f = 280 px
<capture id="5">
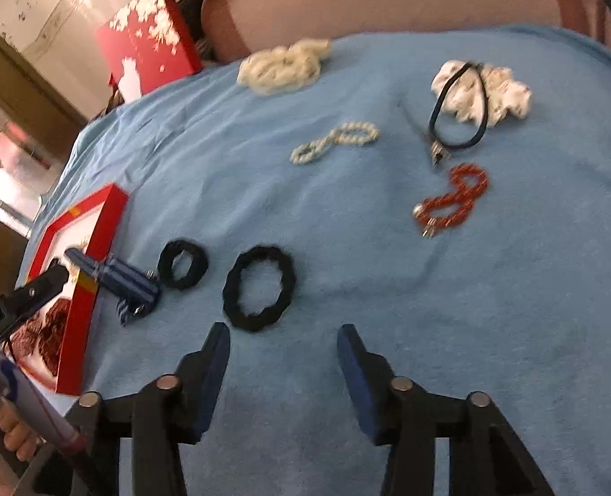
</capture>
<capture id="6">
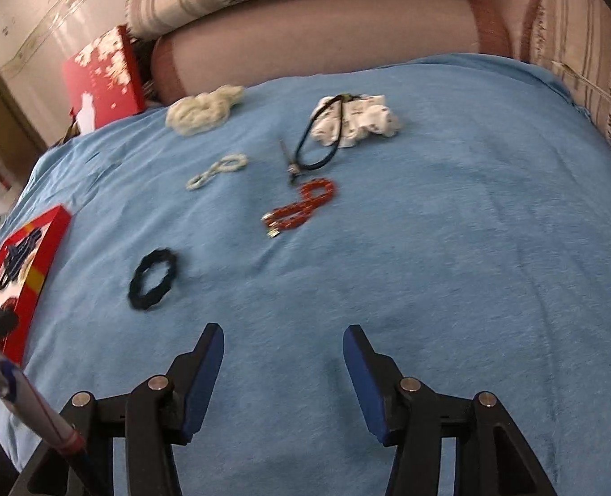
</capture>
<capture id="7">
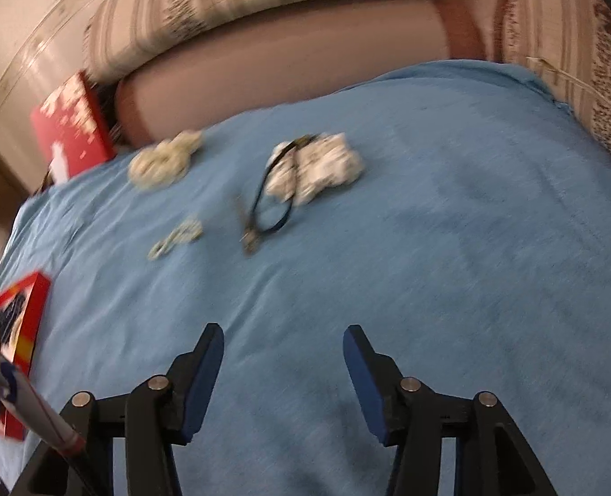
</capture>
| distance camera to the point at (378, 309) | 168 millimeters |
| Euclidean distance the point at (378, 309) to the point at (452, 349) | 55 millimeters |
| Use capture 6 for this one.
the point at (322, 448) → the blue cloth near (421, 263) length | 123 millimeters |
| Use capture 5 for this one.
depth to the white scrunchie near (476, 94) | 160 millimeters |
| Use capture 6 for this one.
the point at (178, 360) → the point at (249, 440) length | 76 millimeters |
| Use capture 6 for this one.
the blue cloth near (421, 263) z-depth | 165 millimeters |
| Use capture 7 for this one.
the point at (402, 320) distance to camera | 159 millimeters |
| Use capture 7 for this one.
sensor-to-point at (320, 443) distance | 125 millimeters |
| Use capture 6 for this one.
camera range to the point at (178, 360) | 82 millimeters |
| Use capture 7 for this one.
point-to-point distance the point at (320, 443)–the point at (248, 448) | 44 millimeters |
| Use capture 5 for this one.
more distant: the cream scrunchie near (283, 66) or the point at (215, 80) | the point at (215, 80) |
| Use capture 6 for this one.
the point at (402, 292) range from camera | 156 millimeters |
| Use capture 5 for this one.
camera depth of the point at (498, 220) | 140 millimeters |
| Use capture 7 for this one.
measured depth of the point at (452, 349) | 138 millimeters |
